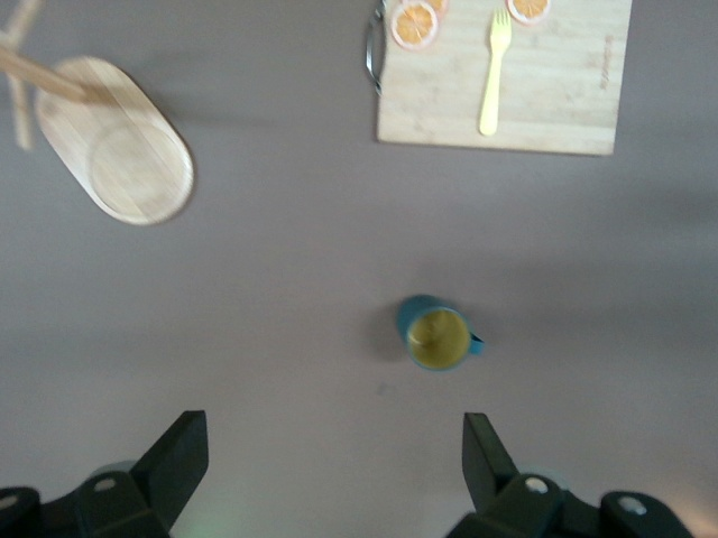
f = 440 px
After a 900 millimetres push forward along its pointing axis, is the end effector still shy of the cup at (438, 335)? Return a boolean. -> False
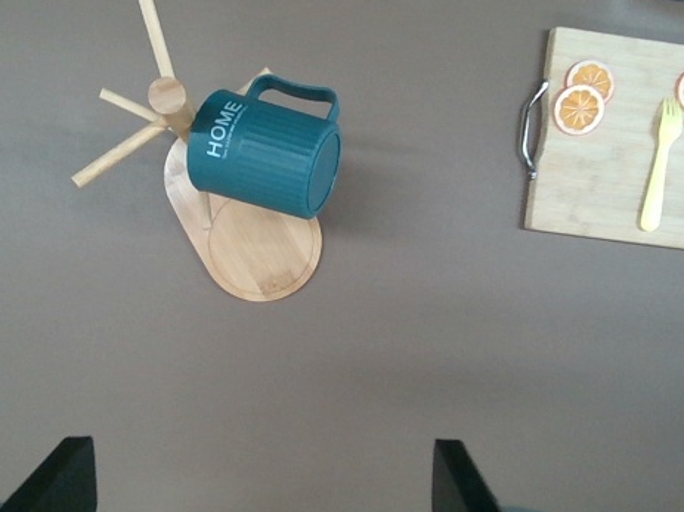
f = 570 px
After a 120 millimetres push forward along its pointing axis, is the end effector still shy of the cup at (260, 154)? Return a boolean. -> True
